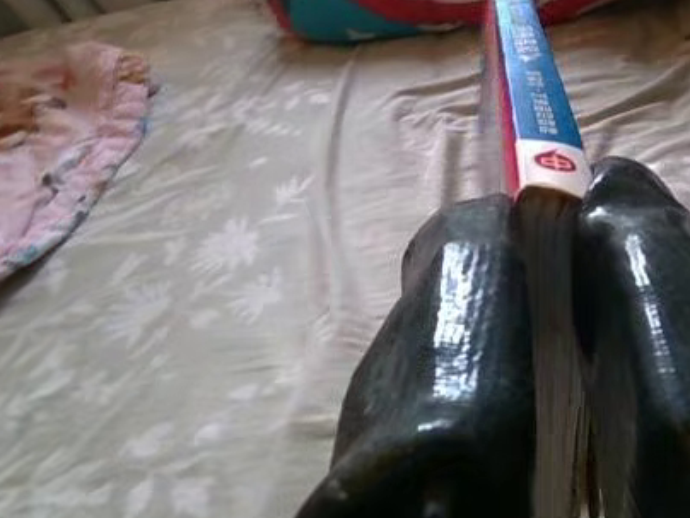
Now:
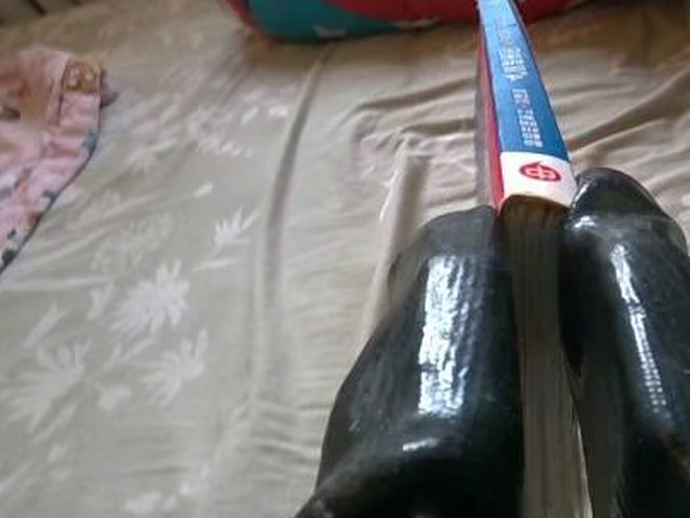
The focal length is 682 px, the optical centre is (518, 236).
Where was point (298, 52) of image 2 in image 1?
[329, 52]
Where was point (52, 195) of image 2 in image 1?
[114, 167]
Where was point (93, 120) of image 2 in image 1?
[143, 107]
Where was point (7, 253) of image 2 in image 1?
[79, 214]
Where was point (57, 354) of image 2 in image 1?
[142, 290]
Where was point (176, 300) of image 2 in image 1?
[248, 245]
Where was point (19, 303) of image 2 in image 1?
[98, 253]
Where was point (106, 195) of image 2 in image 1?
[165, 168]
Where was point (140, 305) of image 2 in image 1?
[215, 250]
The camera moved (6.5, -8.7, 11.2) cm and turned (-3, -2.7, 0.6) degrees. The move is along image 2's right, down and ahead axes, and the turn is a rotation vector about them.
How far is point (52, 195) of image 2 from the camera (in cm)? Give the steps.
Match in image 1: (114, 167)
Lens distortion: small
Without the rotation = (114, 167) rotated by (3, 2.7, -0.6) degrees = (153, 137)
Disparity in x = 153 - 52 = 101 px
Pixels from centre = 153 - 518 = -365 px
Depth = (focal length * move right - pixels from centre * move ahead) / disparity = (682 * 6.5 - (-365) * 11.2) / 101 = (4433 - (-4088)) / 101 = 8521 / 101 = 84.4 cm
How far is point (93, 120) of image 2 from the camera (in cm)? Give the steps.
Match in image 1: (143, 107)
Lens distortion: small
Without the rotation = (143, 107) rotated by (3, 2.7, -0.6) degrees = (179, 77)
Disparity in x = 179 - 93 = 86 px
Pixels from centre = 179 - 518 = -339 px
Depth = (focal length * move right - pixels from centre * move ahead) / disparity = (682 * 6.5 - (-339) * 11.2) / 86 = (4433 - (-3796.8)) / 86 = 8229.8 / 86 = 95.7 cm
